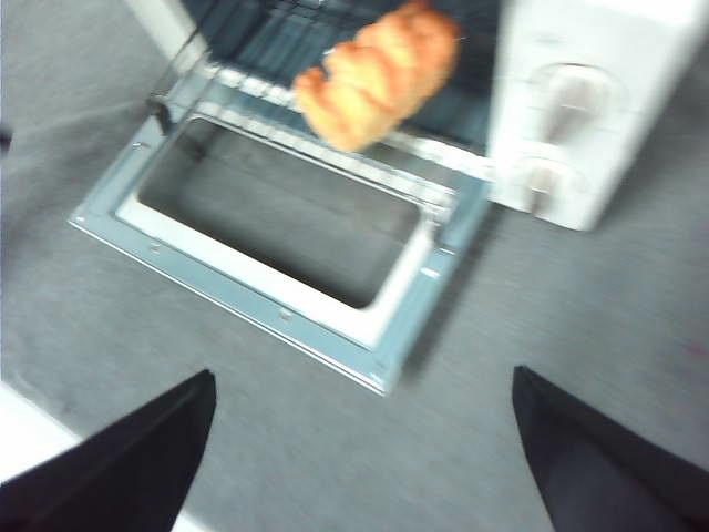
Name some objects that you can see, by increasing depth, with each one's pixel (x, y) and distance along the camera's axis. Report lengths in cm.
1. golden brown croissant: [376, 80], 30.5 cm
2. white toaster oven: [226, 192], 44.0 cm

